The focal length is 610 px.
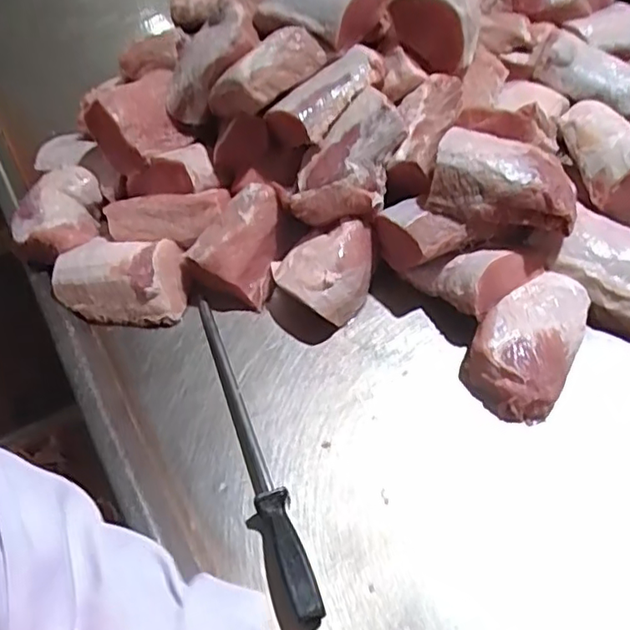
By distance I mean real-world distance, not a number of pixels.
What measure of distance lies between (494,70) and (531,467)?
2.120 feet

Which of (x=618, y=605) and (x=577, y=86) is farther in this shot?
(x=577, y=86)

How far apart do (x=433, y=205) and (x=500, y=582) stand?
41.0 centimetres

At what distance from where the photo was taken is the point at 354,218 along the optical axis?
77.4cm

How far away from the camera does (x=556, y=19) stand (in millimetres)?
1136

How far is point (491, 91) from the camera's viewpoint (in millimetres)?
964

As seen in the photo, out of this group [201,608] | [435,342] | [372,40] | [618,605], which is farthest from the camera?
[372,40]

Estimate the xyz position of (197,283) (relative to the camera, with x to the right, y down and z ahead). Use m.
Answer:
(-0.151, -0.040, 0.778)

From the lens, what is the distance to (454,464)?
649 millimetres

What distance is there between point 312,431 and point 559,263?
0.359 metres

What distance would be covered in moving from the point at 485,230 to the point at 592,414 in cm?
24.1

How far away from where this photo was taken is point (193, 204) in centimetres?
79.1

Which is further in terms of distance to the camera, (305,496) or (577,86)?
(577,86)

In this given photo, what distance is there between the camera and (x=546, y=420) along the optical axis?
66.4 centimetres

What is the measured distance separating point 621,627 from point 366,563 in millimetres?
228

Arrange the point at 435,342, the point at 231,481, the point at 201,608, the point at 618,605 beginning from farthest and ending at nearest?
the point at 435,342
the point at 231,481
the point at 618,605
the point at 201,608

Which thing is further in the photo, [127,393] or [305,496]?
[127,393]

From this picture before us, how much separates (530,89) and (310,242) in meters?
0.489

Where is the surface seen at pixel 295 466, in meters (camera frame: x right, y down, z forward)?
(-0.021, 0.163, 0.650)

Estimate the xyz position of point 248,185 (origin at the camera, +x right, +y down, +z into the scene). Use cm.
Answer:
(-8.9, -17.5, 81.5)

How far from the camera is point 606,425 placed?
0.664 metres

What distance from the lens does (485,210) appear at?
70.3 cm

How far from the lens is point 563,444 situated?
651 millimetres
